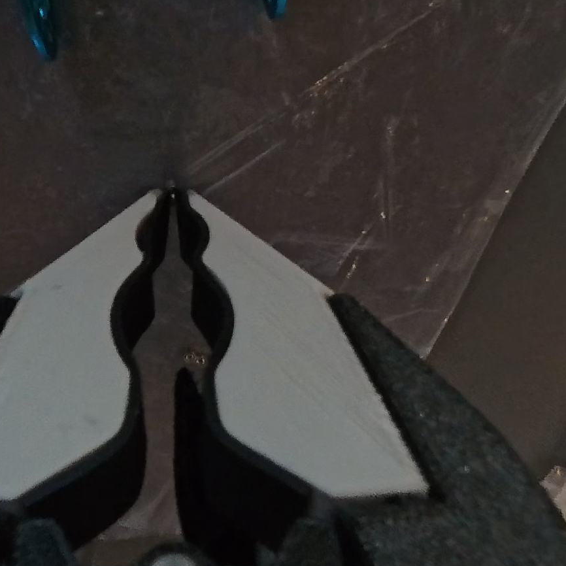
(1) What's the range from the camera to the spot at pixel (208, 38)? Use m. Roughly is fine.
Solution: 0.13 meters
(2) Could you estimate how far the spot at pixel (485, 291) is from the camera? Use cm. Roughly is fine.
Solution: 19 centimeters
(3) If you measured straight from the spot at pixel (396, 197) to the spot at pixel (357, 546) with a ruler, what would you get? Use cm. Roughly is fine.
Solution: 12 centimeters
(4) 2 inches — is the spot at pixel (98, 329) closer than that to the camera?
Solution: Nope
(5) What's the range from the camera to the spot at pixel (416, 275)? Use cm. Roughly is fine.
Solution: 18 centimeters
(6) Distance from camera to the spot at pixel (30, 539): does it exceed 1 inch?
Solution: Yep
